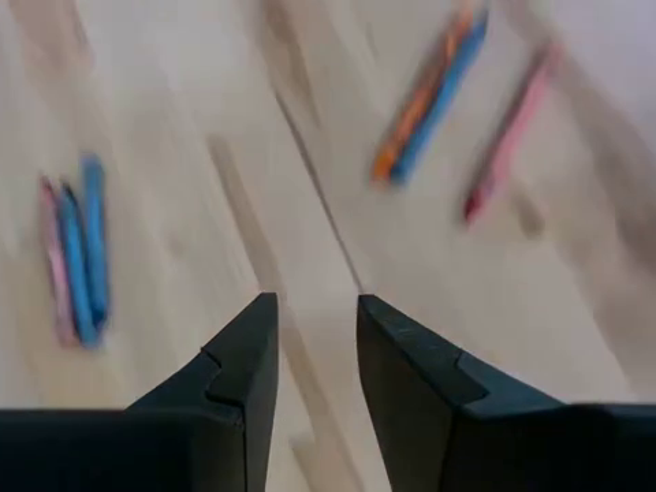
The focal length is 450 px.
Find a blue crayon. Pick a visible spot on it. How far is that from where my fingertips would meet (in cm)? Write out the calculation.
Where the fingertips would meet: pixel (325, 319), depth ≈ 10.9 cm
Blue crayon: pixel (90, 164), depth ≈ 24.3 cm
Ahead = object depth - fingertip depth = 24.3 - 10.9 = 13.4 cm
Right of the fingertips ≈ -11.6 cm
Down from the fingertips ≈ -6.2 cm
Total distance = √(ahead² + right² + down²) = √(13.4² + (-11.6)² + (-6.2)²) = 18.8 cm
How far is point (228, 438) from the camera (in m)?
0.045
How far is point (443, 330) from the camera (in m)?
0.199
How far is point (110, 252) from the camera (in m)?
0.235
